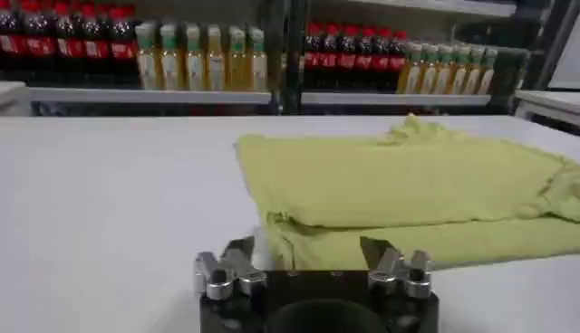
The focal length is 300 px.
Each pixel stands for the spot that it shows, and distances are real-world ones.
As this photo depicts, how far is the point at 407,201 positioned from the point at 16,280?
34.7 cm

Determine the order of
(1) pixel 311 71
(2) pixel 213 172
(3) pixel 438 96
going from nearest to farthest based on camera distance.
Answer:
1. (2) pixel 213 172
2. (1) pixel 311 71
3. (3) pixel 438 96

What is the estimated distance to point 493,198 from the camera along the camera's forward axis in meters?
0.36

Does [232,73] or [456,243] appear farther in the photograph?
[232,73]

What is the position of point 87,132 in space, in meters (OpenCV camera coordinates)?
(-0.307, -0.057, 0.449)

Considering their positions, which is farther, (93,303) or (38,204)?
(38,204)

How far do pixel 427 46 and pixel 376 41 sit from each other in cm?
23.0

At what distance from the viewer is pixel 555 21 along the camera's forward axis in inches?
76.94

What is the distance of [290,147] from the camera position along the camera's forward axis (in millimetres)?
455

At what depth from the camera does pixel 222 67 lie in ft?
3.31

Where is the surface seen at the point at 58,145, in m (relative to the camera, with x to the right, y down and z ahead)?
(-0.315, -0.034, 0.402)

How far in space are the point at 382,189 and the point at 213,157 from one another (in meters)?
0.22

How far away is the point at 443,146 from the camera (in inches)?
20.23

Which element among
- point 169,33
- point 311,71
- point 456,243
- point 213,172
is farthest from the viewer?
point 311,71

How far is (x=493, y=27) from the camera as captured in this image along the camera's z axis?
129.4cm

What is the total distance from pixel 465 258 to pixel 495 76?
1351 millimetres

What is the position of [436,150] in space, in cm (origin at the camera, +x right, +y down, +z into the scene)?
(23.8, -3.2, 48.8)

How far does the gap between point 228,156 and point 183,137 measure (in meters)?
0.10

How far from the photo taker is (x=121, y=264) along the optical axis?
224 mm

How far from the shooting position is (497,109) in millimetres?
1296

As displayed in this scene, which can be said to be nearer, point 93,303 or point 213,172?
point 93,303

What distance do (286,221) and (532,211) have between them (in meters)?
0.28

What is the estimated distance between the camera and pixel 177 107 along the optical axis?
3.892ft
